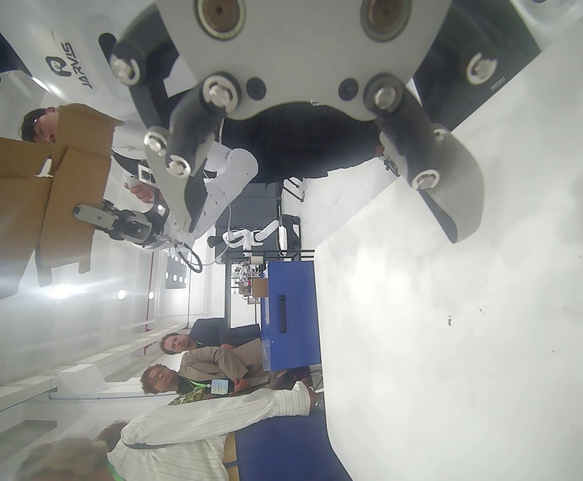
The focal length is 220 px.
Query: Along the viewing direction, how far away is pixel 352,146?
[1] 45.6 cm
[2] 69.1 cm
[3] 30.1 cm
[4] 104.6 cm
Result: 4
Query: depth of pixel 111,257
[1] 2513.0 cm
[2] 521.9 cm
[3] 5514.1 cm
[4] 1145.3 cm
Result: 2
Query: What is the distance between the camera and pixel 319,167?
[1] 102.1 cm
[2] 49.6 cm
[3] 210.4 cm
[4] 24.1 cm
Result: 1
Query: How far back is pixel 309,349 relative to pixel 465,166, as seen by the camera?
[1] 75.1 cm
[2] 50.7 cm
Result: 1
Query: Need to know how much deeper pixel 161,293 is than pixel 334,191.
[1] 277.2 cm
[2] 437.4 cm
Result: 2
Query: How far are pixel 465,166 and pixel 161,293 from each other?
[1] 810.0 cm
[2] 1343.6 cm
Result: 1
